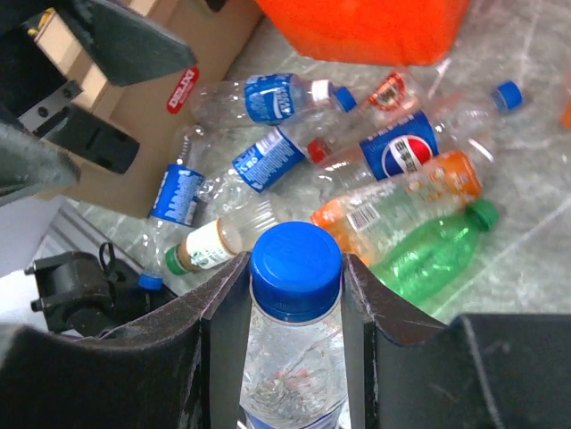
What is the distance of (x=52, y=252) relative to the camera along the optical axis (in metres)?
0.717

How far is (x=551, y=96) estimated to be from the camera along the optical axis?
1.280 feet

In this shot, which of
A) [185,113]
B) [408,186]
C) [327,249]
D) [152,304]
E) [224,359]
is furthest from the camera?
[185,113]

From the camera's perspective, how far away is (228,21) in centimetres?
58.1

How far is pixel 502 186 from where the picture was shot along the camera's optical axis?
0.387m

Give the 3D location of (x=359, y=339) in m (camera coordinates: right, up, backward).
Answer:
(0.016, -0.027, -0.084)

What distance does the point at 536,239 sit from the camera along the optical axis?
0.357 metres

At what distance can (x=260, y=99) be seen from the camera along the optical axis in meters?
0.513

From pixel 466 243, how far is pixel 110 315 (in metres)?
0.409

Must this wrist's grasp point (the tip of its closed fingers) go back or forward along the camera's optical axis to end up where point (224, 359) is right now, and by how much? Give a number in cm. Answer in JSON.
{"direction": "back", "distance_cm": 5.4}

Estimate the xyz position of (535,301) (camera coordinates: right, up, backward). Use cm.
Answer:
(23.4, -8.1, -34.3)

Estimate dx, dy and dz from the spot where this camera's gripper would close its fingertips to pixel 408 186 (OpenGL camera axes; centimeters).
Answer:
(11.6, 4.6, -22.4)

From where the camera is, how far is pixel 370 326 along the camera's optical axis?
7.6 cm

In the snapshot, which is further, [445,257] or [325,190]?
[325,190]

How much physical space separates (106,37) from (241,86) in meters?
0.321

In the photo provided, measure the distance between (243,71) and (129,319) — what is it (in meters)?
0.402

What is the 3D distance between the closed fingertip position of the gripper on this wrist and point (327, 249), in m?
0.026

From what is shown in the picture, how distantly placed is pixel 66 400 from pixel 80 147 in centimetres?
48.8

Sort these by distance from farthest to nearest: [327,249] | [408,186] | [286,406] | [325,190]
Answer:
[325,190], [408,186], [286,406], [327,249]

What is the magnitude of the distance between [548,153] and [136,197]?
52.2cm

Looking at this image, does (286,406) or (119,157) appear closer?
(286,406)

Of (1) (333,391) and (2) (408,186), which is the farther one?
(2) (408,186)

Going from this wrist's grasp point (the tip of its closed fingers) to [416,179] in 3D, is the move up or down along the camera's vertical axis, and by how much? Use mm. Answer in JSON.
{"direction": "up", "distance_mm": 52}

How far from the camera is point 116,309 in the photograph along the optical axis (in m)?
0.490

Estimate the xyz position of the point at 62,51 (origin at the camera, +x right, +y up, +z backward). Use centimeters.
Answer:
(-25.5, 18.7, -46.0)

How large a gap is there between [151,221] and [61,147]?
144 mm

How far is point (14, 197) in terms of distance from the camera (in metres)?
0.176
